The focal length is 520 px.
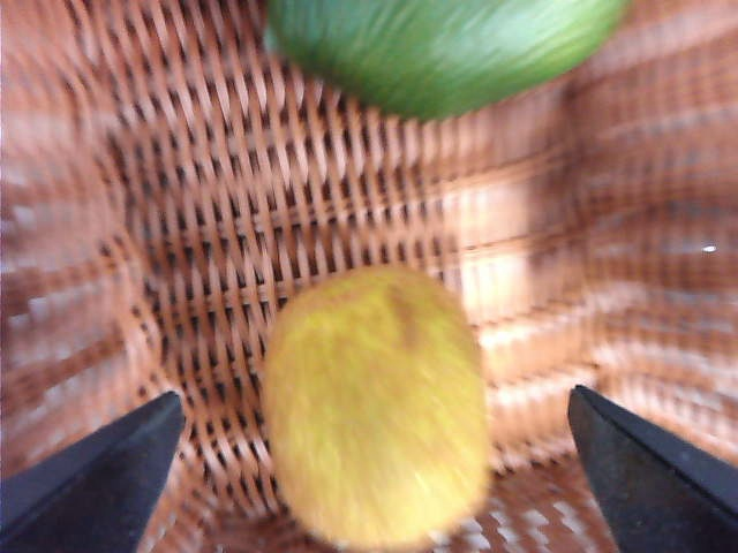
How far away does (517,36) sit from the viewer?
0.341ft

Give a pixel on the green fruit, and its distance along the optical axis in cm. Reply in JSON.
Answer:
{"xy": [444, 47], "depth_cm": 10.7}

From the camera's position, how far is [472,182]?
0.508 feet

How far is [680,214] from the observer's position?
0.125m

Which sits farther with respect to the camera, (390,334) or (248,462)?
(248,462)

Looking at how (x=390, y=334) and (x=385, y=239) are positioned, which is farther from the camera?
(x=385, y=239)

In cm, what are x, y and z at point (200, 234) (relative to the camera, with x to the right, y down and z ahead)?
(-5.3, -1.3, 15.5)

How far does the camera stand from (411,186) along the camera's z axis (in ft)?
0.507

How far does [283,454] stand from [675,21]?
5.12 inches

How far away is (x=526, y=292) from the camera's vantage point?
161mm

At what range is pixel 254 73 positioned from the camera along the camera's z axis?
14.8 centimetres

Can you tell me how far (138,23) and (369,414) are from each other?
12.3cm

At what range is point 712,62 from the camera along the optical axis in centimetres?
11.1

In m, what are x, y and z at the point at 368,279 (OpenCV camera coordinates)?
(-0.002, 0.001, 0.117)

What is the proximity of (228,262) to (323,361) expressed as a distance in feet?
0.200

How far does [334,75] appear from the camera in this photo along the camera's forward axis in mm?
117

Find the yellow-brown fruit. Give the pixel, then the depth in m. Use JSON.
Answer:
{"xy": [375, 404], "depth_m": 0.110}

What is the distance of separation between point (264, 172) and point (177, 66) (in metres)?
0.037

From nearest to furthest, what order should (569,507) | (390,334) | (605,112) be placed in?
(390,334) → (605,112) → (569,507)
